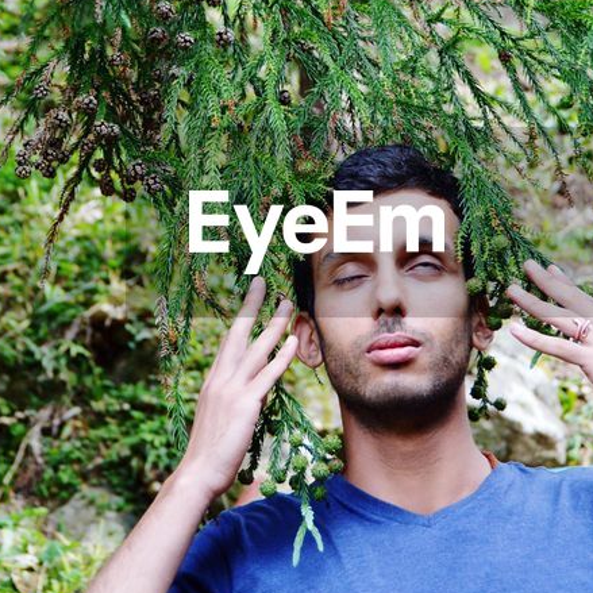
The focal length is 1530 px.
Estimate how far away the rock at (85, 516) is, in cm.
615.6
